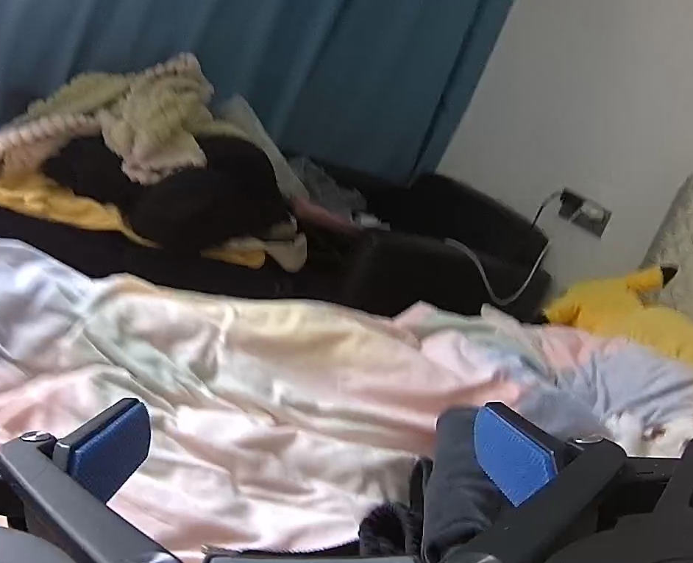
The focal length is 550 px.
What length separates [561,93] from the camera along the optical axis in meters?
1.61

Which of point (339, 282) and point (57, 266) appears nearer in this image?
point (57, 266)

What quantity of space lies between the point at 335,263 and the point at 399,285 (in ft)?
0.67

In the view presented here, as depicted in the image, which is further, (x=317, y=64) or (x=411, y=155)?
(x=411, y=155)

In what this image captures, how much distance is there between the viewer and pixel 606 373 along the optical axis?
30.65 inches

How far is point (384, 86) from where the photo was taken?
5.702 ft

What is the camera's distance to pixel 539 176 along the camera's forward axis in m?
1.66

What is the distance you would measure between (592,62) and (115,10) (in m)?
1.41

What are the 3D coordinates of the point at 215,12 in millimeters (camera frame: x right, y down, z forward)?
(-349, -734, 1351)

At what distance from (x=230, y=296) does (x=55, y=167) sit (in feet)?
1.55

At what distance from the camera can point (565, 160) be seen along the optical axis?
1585 millimetres

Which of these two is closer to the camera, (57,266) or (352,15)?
(57,266)

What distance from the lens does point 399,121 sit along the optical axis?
183.9 cm

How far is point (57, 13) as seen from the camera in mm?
1139

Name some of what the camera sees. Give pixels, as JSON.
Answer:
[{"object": "dark garment", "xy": [455, 489]}]

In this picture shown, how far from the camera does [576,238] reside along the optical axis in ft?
5.01

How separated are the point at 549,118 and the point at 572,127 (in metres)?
0.10

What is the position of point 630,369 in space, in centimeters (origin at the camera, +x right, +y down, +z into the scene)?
(43.7, 13.5, 76.1)
